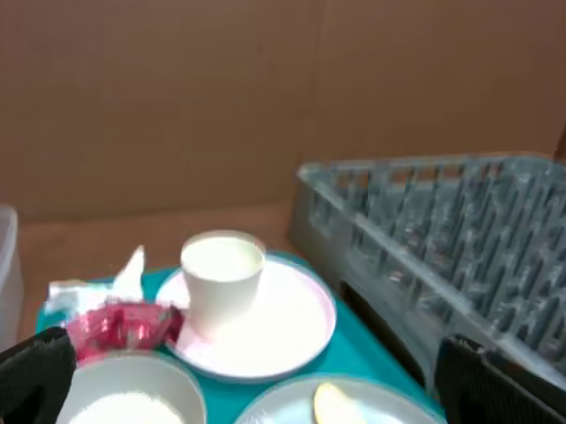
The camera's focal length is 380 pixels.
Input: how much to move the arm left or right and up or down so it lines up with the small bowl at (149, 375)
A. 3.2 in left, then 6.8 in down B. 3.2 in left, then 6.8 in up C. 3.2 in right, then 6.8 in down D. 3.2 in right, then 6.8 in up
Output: A. 3.2 in left, then 6.8 in down
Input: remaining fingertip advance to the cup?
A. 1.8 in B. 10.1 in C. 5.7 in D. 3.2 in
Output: B. 10.1 in
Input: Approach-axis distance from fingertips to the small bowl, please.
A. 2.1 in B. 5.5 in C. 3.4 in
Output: B. 5.5 in
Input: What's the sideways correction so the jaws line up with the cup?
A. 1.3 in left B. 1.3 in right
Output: A. 1.3 in left
